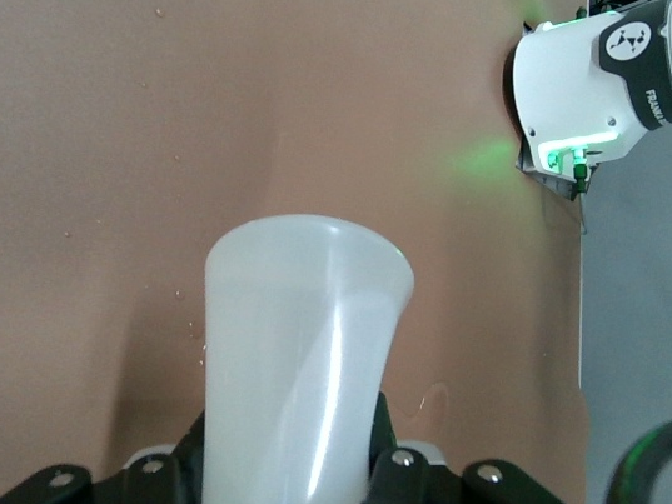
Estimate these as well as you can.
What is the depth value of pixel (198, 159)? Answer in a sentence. The depth is 273 millimetres.
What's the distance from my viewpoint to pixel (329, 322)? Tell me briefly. Roughly 130 millimetres.
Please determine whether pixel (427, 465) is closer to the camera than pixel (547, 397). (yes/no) Yes.
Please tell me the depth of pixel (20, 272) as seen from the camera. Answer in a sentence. That's 210 millimetres.
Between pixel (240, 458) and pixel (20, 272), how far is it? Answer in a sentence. I'd say 153 millimetres.
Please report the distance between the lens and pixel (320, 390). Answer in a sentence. It's 125 millimetres away.
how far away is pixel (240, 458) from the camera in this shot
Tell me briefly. About 120 millimetres.
